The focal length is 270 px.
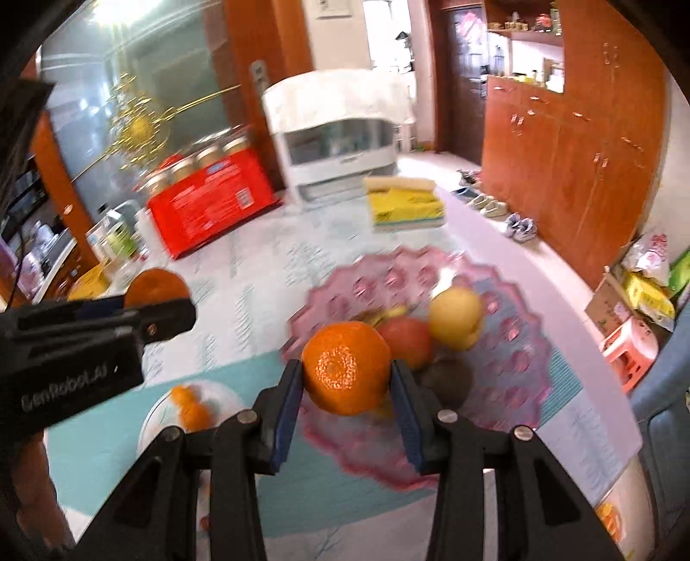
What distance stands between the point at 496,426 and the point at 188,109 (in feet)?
2.838

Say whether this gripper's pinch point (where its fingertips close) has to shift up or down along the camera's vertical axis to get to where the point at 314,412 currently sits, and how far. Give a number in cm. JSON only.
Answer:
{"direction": "down", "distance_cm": 6.4}

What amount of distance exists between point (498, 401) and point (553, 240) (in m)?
1.800

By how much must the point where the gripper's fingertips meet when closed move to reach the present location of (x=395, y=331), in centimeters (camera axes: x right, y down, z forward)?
(4.8, -0.3, 12.9)

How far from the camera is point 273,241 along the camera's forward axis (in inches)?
20.01

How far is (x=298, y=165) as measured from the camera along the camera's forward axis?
0.476 m

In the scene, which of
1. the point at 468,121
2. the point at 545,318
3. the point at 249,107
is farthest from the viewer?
the point at 468,121

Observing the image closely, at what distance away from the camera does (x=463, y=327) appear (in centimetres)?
24.4

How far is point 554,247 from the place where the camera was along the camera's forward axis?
54.33 inches

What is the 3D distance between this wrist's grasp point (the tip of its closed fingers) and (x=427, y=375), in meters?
0.134

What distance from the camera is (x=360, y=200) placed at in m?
0.567

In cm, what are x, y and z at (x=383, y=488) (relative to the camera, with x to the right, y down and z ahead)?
(3.7, 18.9, 20.8)

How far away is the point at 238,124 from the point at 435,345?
70.0 cm

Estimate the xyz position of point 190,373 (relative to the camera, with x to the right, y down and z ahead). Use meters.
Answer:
(-0.224, 0.111, 0.323)

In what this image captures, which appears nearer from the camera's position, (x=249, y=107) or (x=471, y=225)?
(x=471, y=225)

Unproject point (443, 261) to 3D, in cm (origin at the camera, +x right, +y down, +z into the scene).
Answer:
(12.5, -4.6, 32.2)

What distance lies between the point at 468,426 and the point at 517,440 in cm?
1.8

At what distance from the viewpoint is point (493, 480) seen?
0.611 feet

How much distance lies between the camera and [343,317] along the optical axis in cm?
31.3

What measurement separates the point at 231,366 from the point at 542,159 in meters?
1.961

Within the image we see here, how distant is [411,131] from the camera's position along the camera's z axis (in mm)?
2722

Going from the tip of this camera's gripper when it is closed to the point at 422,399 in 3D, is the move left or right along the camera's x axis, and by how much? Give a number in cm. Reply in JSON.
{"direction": "right", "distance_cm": 2.7}

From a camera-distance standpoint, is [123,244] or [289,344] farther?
[123,244]

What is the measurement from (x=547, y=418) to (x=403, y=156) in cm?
312.4

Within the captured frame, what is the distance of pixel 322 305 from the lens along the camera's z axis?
0.986 feet

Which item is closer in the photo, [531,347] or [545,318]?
[531,347]

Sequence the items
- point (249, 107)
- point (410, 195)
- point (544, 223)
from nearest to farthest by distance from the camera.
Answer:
point (410, 195) → point (249, 107) → point (544, 223)
